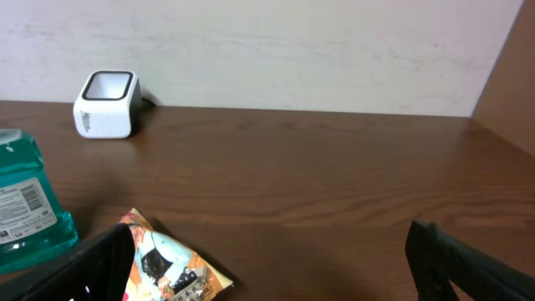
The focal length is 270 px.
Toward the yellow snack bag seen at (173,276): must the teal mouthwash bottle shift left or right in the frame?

right

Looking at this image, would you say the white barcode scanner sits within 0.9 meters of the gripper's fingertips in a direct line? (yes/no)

yes

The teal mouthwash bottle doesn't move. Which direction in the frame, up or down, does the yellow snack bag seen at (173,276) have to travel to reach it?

up

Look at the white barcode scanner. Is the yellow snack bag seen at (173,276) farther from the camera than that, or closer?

closer

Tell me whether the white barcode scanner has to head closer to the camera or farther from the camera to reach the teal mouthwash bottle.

closer

